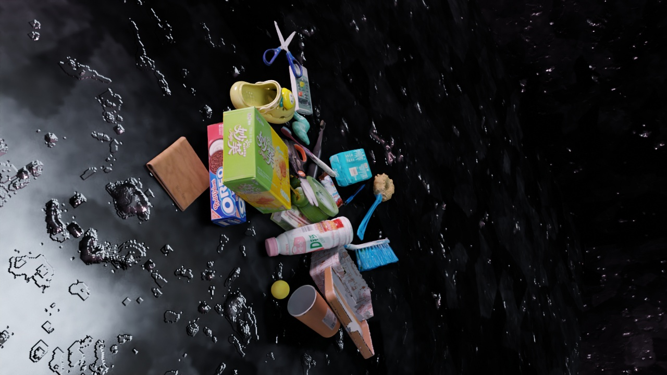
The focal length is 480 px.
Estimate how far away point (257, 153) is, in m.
0.960
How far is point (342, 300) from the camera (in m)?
1.038
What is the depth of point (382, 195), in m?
1.383
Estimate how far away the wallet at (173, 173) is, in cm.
93.8
